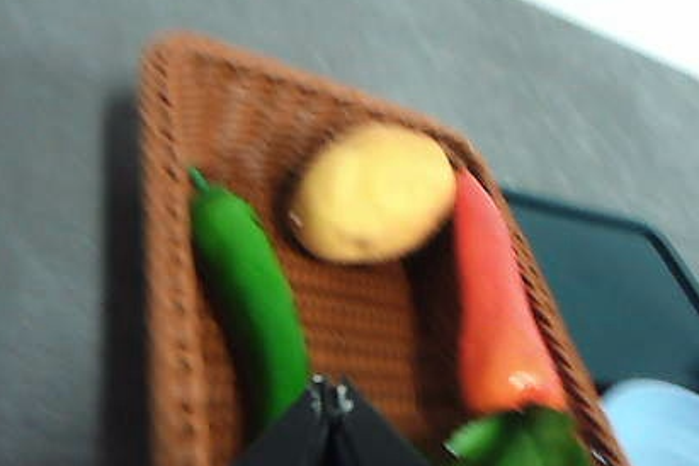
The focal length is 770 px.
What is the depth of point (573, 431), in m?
0.292
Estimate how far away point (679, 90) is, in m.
0.954
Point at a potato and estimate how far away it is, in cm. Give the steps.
Location: (373, 198)
Opposite edges: (332, 141), (411, 250)
Size in the image = sqrt((411 - 332)**2 + (250 - 141)**2) = 135 px
Physical size ~ 6.4 cm
Depth = focal length * physical size / size in the image = 770 * 6.4 / 135 = 36.5 cm
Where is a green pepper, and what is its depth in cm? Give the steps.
Location: (240, 266)
Opposite edges: (215, 303), (286, 279)
Size in the image = sqrt((286 - 215)**2 + (303 - 279)**2) = 75 px
Physical size ~ 3.0 cm
Depth = focal length * physical size / size in the image = 770 * 3.0 / 75 = 30.8 cm
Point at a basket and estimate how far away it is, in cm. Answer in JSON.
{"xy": [225, 111], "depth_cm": 37.0}
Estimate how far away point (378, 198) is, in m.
0.346
